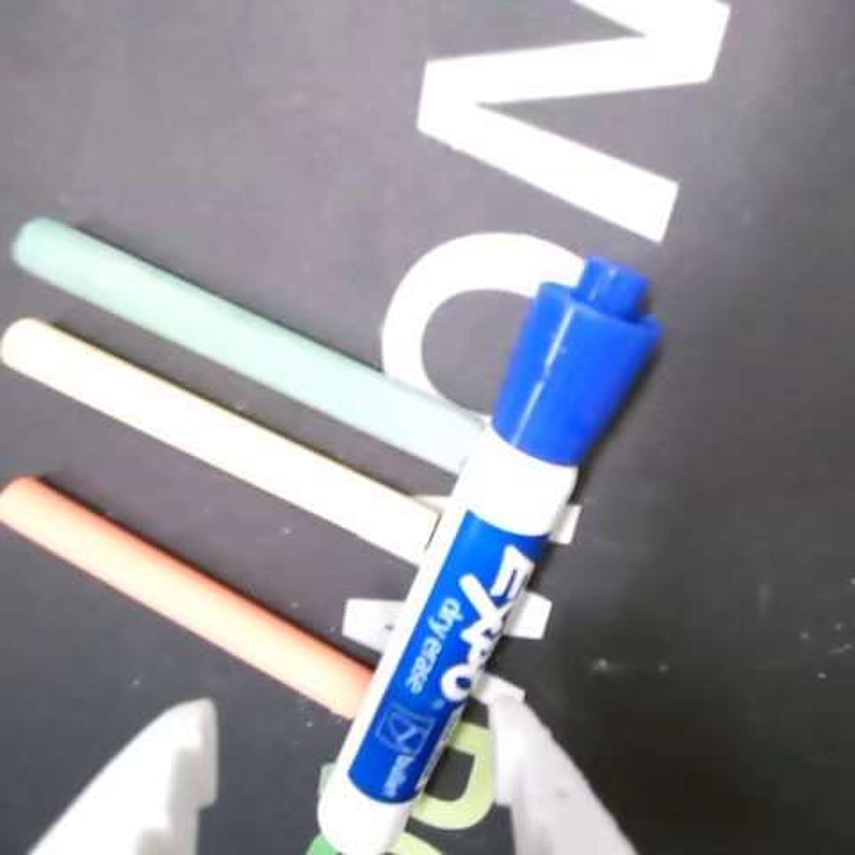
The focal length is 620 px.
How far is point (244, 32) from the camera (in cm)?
9.0
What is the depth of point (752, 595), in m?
0.11
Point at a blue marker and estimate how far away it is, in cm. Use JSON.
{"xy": [585, 342], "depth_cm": 8.1}
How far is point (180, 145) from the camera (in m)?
0.10
